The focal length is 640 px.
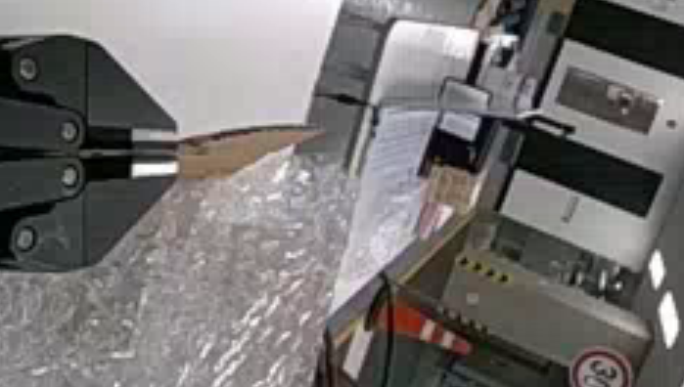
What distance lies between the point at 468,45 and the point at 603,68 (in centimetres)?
878.7

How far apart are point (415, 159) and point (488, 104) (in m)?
0.212

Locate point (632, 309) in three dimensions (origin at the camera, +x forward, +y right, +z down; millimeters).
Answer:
(9345, 4460, 1797)

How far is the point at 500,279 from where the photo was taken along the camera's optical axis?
8.035m

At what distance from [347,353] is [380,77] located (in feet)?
13.359

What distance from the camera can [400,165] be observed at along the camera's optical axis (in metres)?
1.263

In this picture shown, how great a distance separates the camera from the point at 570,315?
7753 mm

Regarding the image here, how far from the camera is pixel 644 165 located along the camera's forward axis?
30.296ft

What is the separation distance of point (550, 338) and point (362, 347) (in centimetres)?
374.5

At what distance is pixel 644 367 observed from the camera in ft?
23.378

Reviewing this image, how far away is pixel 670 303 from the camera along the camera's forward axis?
23.534 feet

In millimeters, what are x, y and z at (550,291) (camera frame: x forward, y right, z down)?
(7890, 2658, 1257)

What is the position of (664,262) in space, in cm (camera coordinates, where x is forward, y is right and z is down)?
(818.9, 439.2, 95.6)

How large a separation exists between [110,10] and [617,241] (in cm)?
1028.3

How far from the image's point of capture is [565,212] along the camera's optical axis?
9.807 m

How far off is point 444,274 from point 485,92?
6.900 m

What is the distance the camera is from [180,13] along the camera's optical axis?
0.378m

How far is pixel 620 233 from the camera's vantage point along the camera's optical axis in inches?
374.77
